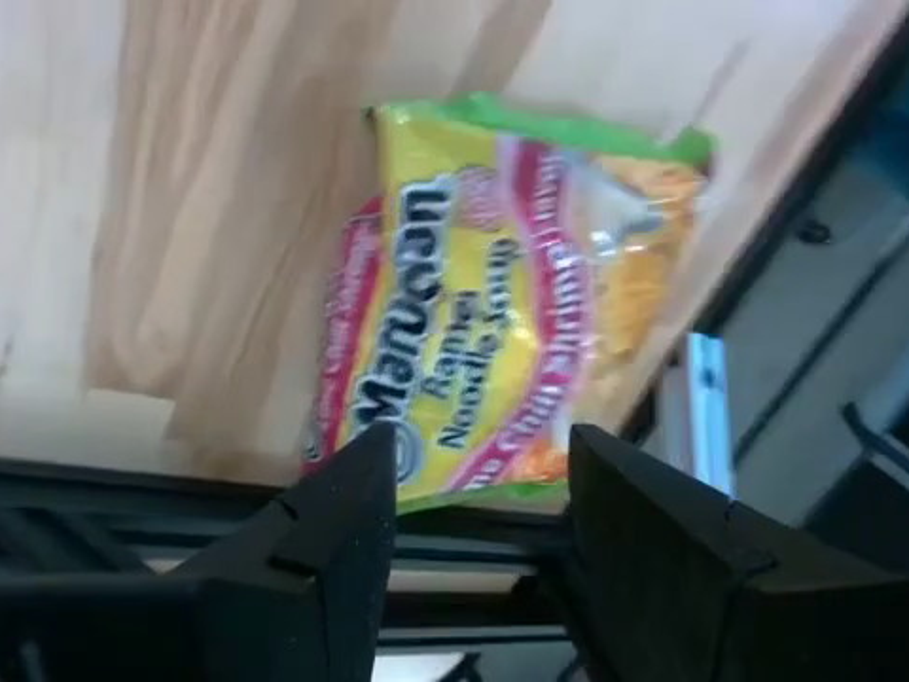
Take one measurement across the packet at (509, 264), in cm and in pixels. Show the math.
Actual span ≈ 12.0 cm
Endpoints: (453, 501), (545, 116)
Span in pixels = √((545 - 453)² + (501 - 116)²) = 396 px
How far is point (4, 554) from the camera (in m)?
0.179
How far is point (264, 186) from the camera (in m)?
0.170
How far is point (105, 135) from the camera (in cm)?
14.9
